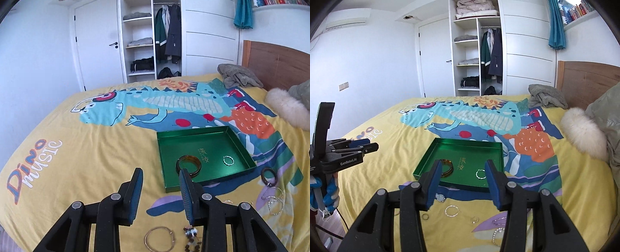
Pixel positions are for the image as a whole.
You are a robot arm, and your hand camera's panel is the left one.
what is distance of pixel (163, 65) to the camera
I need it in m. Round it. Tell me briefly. The estimated depth of pixel (163, 65) from the camera is 1.75 metres.
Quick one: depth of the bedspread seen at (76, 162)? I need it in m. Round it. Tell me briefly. From the lens, the bedspread seen at (76, 162) is about 0.41 metres away.
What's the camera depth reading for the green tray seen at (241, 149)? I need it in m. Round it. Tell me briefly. The z-distance from the camera to the green tray seen at (241, 149) is 0.40 metres.
